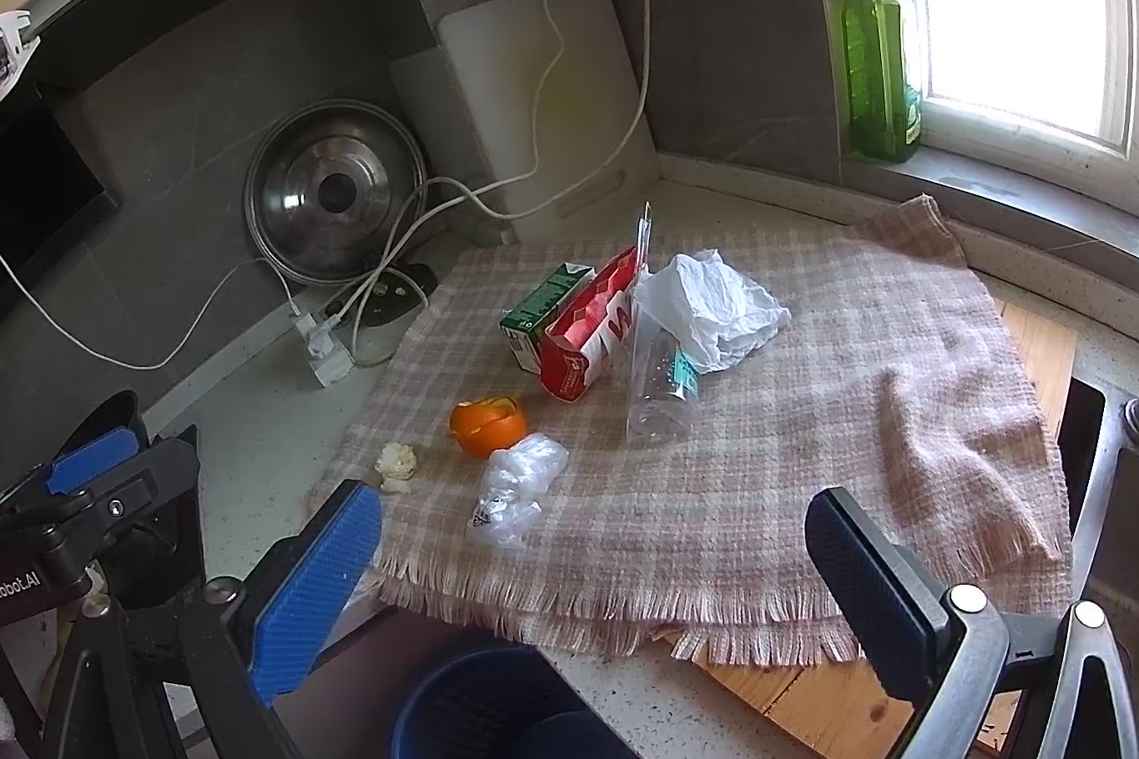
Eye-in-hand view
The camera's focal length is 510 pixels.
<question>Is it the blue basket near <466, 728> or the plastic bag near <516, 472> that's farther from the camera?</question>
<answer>The blue basket.</answer>
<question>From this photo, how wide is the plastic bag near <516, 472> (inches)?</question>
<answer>Around 2 in.</answer>
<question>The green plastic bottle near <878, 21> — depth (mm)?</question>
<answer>Around 447 mm.</answer>
